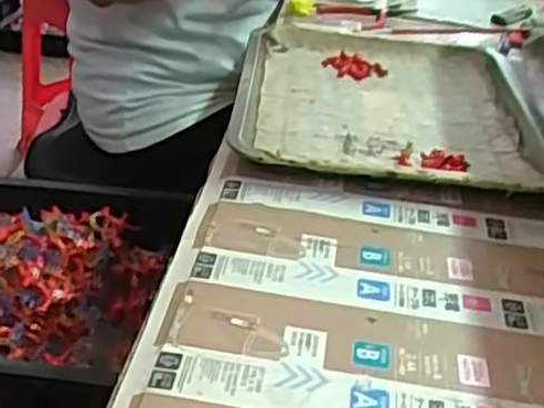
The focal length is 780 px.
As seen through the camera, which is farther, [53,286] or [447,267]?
[53,286]

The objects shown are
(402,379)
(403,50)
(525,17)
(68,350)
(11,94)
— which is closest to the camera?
(402,379)

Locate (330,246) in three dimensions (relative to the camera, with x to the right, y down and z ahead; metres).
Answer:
(0.038, 0.028, 0.512)

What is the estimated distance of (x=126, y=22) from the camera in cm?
100.3

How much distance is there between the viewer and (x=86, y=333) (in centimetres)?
75.1

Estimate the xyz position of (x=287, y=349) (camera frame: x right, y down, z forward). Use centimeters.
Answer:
(0.8, 7.9, 42.4)

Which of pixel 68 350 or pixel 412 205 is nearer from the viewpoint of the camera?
pixel 412 205

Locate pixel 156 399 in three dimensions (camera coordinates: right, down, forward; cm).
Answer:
(-5.8, 9.8, 38.6)

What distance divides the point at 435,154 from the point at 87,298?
0.38 m

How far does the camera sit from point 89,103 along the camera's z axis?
113.2 cm

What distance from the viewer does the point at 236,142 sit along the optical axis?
1.921ft

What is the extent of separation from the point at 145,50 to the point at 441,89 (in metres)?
0.45

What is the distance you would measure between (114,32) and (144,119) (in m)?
0.13

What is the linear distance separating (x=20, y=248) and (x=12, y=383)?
20.0cm

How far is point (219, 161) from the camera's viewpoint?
1.971 ft

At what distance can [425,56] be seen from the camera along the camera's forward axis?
32.10 inches

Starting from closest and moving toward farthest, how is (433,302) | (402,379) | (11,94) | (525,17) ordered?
(402,379) → (433,302) → (525,17) → (11,94)

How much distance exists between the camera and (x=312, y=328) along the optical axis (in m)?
0.44

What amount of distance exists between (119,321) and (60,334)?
6.0cm

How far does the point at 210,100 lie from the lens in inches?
41.86

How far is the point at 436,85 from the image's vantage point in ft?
2.45

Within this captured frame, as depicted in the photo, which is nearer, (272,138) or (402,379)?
(402,379)

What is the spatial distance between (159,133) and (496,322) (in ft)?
2.28
